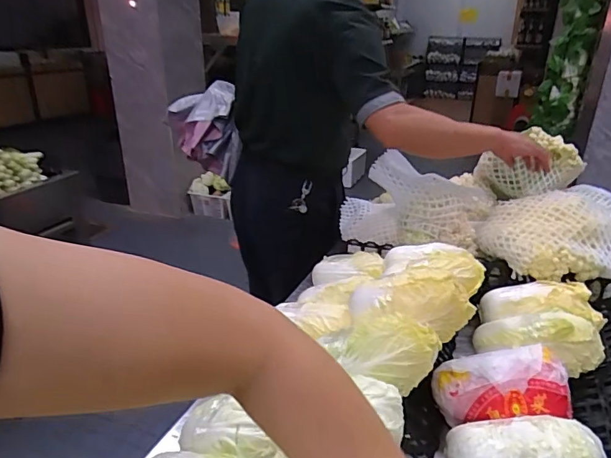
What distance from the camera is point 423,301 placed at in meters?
0.610

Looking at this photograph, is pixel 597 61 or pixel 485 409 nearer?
pixel 485 409

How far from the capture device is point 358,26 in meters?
0.898

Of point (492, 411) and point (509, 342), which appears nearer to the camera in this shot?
point (492, 411)

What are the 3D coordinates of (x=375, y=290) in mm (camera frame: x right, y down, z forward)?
(104, 89, 657)

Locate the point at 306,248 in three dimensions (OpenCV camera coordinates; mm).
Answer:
(6, 54, 1245)

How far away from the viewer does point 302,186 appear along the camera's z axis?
113.8 centimetres

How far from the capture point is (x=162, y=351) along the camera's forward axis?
24.0 centimetres

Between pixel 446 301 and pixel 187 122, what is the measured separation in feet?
2.931

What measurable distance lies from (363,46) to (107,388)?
0.890 m

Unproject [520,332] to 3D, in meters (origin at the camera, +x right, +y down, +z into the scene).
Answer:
(0.332, 0.159, 0.680)

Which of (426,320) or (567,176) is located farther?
(567,176)

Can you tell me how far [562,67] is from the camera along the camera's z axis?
6.730ft

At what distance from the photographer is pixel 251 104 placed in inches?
46.55

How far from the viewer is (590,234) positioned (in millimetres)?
801

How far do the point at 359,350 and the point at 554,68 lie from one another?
6.855 ft

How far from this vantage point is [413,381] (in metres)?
0.535

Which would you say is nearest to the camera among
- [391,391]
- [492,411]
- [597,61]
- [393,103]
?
[391,391]

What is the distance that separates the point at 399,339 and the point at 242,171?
800 mm

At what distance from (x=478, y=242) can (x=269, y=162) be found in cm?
54.8

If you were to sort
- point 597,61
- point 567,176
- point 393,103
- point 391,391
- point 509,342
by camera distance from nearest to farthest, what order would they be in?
point 391,391 → point 509,342 → point 393,103 → point 567,176 → point 597,61

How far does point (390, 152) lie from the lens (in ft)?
3.179

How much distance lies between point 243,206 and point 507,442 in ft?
2.964
